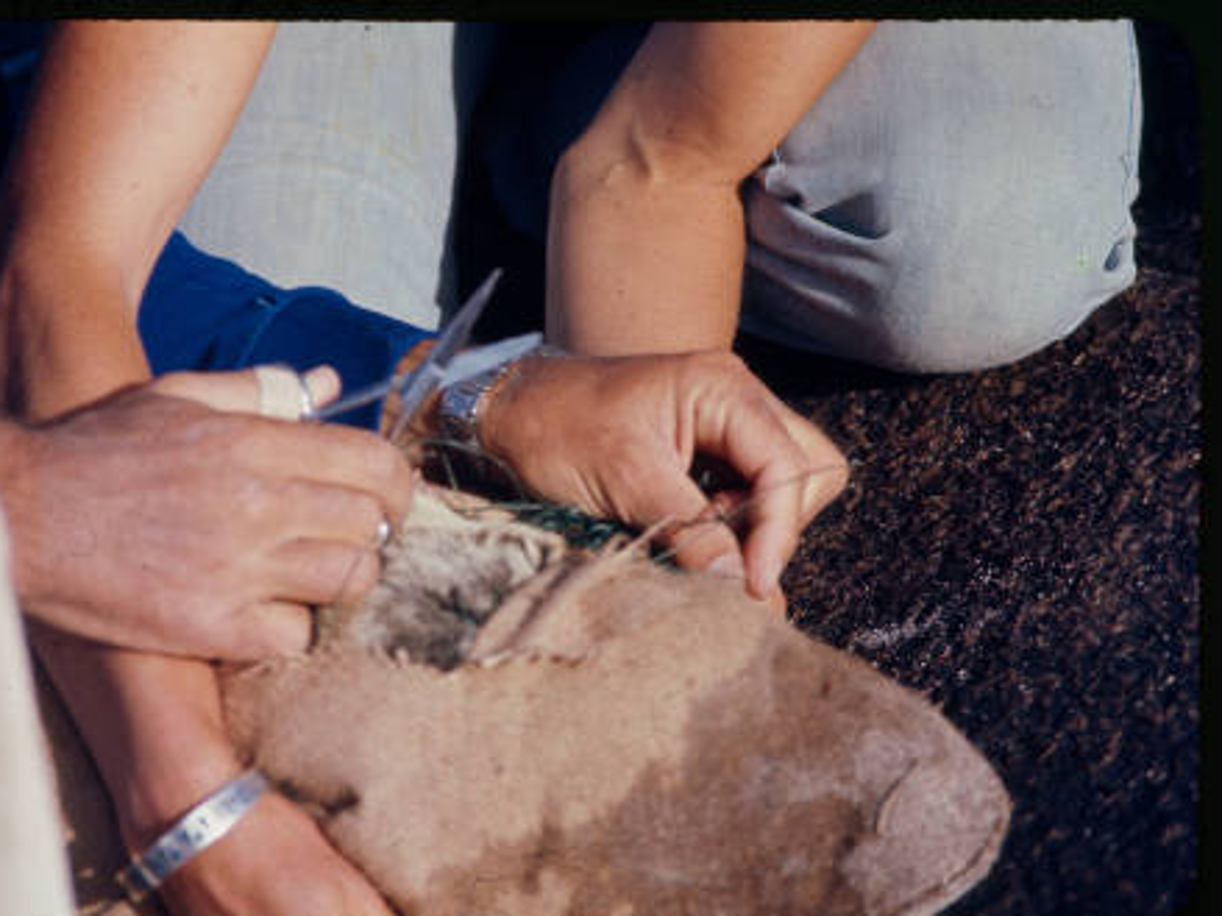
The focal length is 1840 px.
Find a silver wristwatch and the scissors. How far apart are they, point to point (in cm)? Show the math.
Silver wristwatch: at (477, 396), depth ≈ 61.3 cm
Scissors: at (438, 363), depth ≈ 57.1 cm
Offset across the image ≈ 1.4 cm
Depth offset = 61.3 - 57.1 = 4.2 cm
Total distance = √(offset across the image² + depth offset²) = √(1.4² + 4.2²) = 4.4 cm
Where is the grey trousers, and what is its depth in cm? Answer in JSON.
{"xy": [836, 212], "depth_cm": 68.7}
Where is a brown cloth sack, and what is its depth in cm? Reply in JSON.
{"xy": [611, 750], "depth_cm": 52.9}
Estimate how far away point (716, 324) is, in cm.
65.5
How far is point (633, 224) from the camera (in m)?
0.66
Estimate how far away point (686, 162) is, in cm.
65.9
